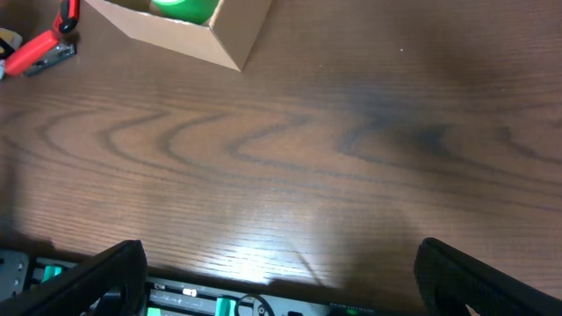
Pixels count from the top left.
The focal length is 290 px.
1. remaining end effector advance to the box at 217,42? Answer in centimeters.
25.8 cm
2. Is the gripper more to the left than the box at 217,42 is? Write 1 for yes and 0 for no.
0
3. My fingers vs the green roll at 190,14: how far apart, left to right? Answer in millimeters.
Left 110 mm
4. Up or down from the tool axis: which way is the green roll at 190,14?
Up
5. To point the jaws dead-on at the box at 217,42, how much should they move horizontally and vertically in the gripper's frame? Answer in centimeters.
Left 6.8 cm, up 5.6 cm
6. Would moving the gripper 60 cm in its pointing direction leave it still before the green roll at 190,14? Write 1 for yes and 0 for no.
0
